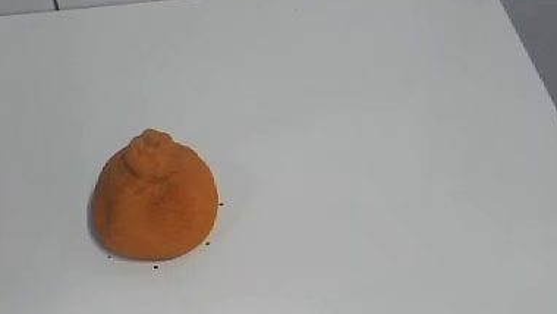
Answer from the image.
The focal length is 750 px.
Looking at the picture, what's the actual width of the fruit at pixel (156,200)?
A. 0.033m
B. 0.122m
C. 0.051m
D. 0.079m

D

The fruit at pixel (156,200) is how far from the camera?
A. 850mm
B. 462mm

B

